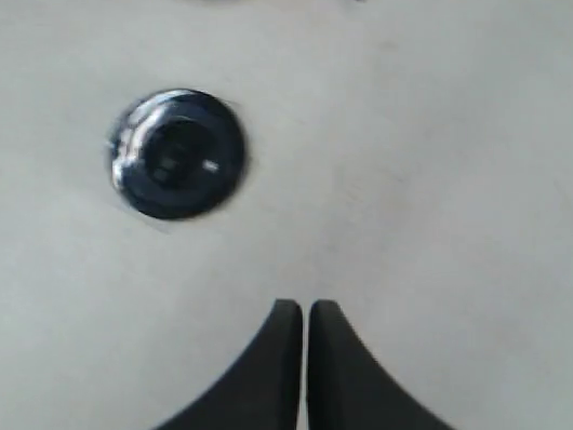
Operator: How far back from the lens is the surface at column 318, row 317?
Robot: about 0.108 metres
Operator: I want to know how far the surface at column 468, row 186 is from the surface at column 512, row 161.
Robot: about 0.029 metres
Operator: How far away does the surface at column 207, row 260 sit from the point where this was shot?
Robot: about 0.273 metres
Operator: what is distance between the surface at column 447, row 28 and the surface at column 207, row 260
Robot: about 0.175 metres
